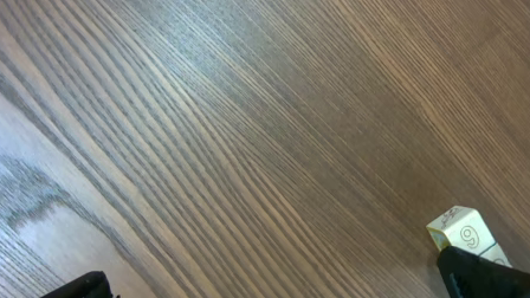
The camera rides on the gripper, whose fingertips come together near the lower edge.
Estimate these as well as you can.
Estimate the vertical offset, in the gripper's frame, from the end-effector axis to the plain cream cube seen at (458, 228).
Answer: Shift 9.3 cm down.
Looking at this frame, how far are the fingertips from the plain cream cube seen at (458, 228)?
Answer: 21.0 cm from the fingertips.
